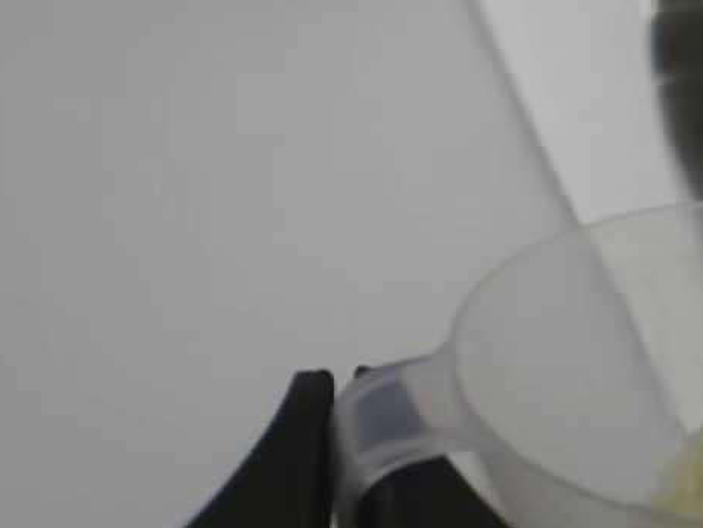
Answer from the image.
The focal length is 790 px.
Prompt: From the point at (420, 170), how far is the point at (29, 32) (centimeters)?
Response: Around 25.2 centimeters, point to point.

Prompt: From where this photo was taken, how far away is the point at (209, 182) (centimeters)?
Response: That's 46.9 centimeters.

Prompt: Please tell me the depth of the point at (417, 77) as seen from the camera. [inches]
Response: Close to 21.1 inches.

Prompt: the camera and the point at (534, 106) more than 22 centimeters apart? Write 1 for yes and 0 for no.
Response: 1

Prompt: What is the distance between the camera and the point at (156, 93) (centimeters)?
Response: Depth: 47.0 centimeters.

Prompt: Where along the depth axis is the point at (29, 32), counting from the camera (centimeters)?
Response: Around 45.2 centimeters.

